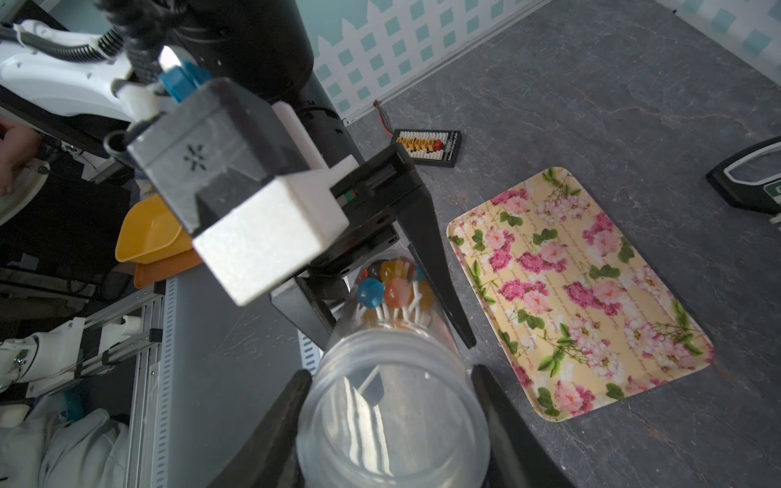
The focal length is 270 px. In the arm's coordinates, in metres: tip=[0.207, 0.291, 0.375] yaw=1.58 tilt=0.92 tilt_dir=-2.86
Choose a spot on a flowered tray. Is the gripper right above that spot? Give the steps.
Flowered tray: at (592, 275)
Spot straight below the gripper: (386, 392)
Offset right in the image ~ 0.190 m
Offset up in the image ~ 0.120 m
Image right, in the arm's axes = (cos(yaw), sin(yaw)) = (cos(1.58), sin(1.58)) = (-0.009, 1.000)
Image up, in the arm's axes = (-sin(yaw), cos(yaw)) = (-1.000, -0.009)
Move = offset right * image right + offset up * image up = 0.190 * (-0.009, 1.000) + 0.120 * (-1.000, -0.009) = (-0.122, 0.189) m
Goal = tip + move = (0.207, 0.291) + (-0.122, 0.189) = (0.085, 0.480) m
Distance to move = sqrt((-0.122)**2 + 0.189**2) = 0.225 m
Lined up (within 0.02 m)? 0.225 >= 0.02, so no
